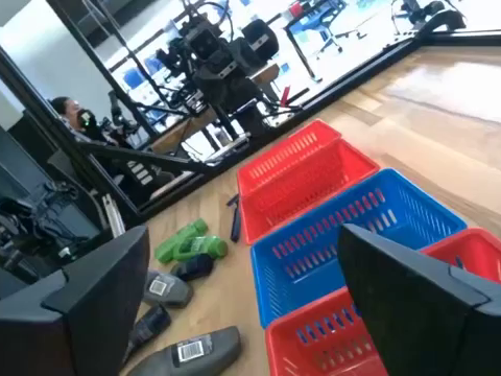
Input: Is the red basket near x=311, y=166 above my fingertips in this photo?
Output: Yes.
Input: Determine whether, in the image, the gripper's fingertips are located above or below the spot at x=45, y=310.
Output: Above.
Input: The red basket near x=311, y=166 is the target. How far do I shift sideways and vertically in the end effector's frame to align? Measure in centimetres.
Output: Right: 10.6 cm, then down: 7.2 cm.
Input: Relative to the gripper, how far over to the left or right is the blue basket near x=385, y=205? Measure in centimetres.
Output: Right: 14.6 cm.
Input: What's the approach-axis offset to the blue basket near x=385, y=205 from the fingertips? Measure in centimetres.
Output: 19.7 cm.
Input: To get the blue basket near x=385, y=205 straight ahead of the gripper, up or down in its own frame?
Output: Down.
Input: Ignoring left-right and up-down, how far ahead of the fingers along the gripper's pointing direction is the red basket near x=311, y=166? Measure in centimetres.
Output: 31.9 cm.
